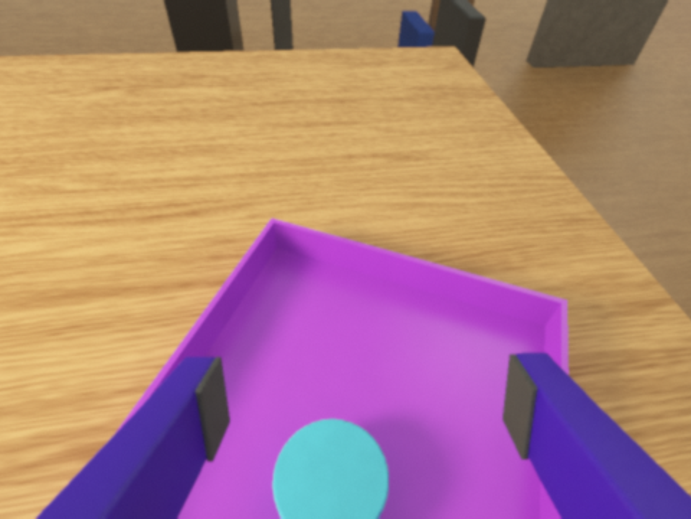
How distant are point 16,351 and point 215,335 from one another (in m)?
0.12

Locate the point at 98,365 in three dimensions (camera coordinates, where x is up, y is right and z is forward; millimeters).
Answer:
(-67, -155, 262)

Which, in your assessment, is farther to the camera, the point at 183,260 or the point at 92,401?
the point at 183,260

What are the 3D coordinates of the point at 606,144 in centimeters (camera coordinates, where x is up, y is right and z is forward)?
(52.0, 119.1, 185.8)

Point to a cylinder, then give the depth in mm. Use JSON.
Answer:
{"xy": [331, 473], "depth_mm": 198}

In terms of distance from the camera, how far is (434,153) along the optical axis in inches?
17.23

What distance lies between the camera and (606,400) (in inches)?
10.12

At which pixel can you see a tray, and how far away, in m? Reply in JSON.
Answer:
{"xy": [370, 371], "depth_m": 0.262}

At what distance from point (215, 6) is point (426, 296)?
115.0cm

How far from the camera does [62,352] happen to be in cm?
26.7

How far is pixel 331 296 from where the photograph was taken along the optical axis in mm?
301

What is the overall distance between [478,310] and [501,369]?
1.84 inches

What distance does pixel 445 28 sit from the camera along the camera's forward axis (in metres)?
1.25

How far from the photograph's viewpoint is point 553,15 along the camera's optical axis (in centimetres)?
219.3

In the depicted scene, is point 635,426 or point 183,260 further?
point 183,260

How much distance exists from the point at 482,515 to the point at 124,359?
22.9 cm

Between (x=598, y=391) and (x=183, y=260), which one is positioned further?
(x=183, y=260)

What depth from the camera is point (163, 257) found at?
0.33 m

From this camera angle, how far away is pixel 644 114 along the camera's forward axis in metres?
2.07
